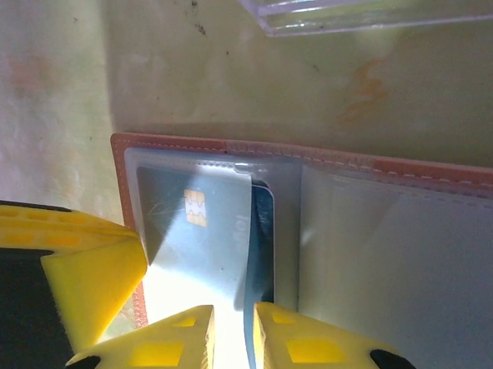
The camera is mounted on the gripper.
the teal-blue chip credit card @ (x=198, y=241) sideways correction (cm): left 1.2
vertical gripper jog to the teal-blue chip credit card @ (x=198, y=241) in wrist frame (cm): up 1.1
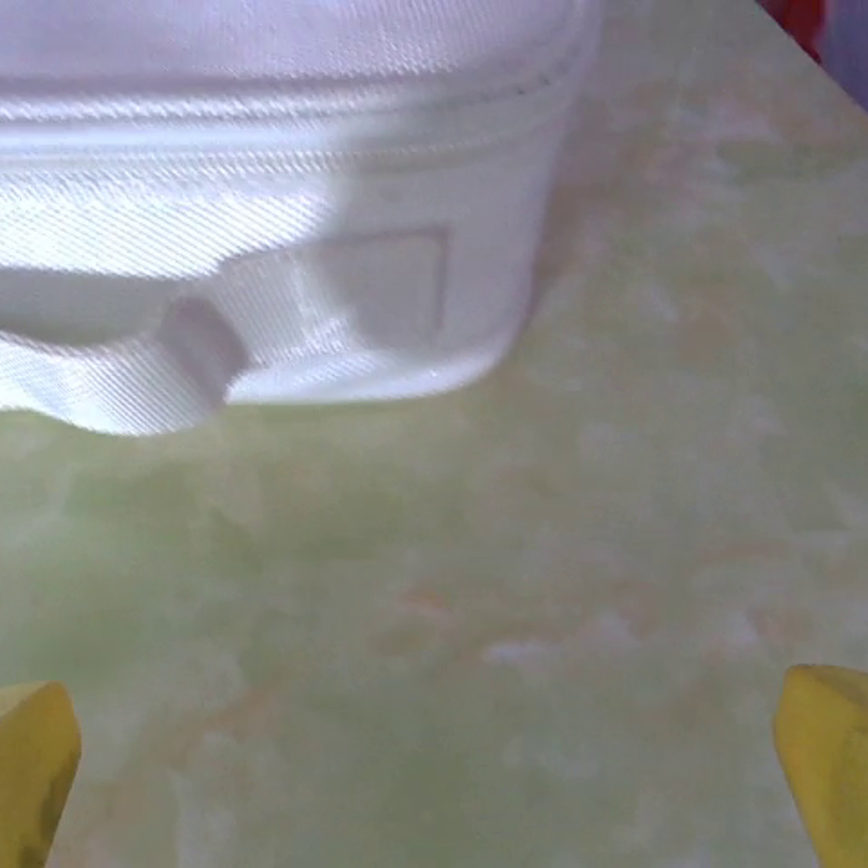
the white zip case @ (x=188, y=199) sideways correction (cm): left 4.2
vertical gripper jog to the white zip case @ (x=188, y=199) in wrist frame (cm): up 5.7
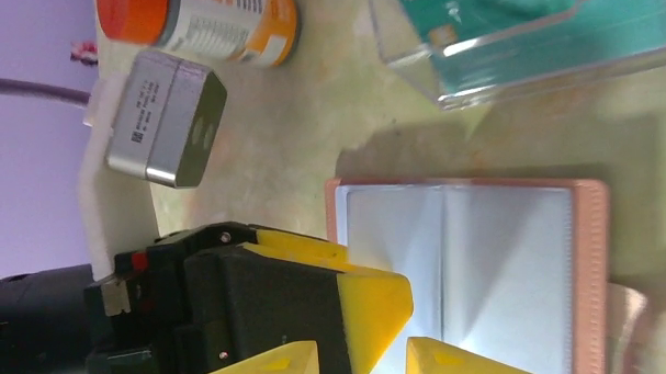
the orange-capped bottle @ (x=199, y=6) sideways correction (cm): left 8.6
vertical gripper jog to the orange-capped bottle @ (x=199, y=6) in wrist frame (cm): up 6.8
